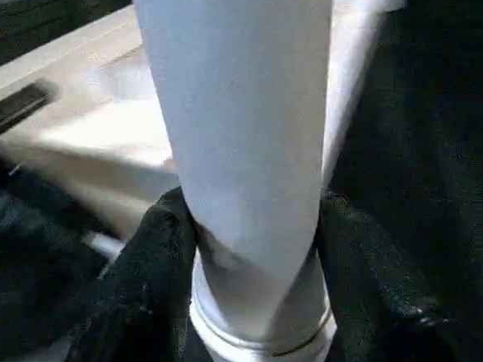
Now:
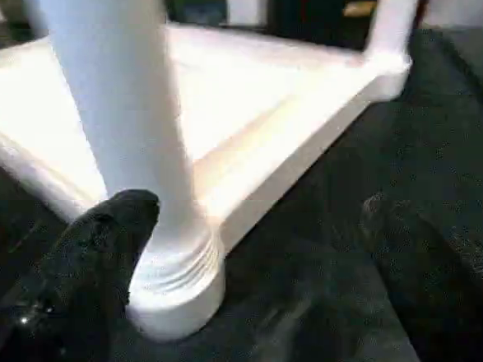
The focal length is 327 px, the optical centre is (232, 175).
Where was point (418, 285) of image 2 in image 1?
on the gripper
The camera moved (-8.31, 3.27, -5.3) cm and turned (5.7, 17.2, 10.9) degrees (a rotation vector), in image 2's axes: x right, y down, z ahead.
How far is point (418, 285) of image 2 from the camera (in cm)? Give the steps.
Match in image 1: it moves with the camera, so can't triangulate
Depth by eye: about 7.3 cm
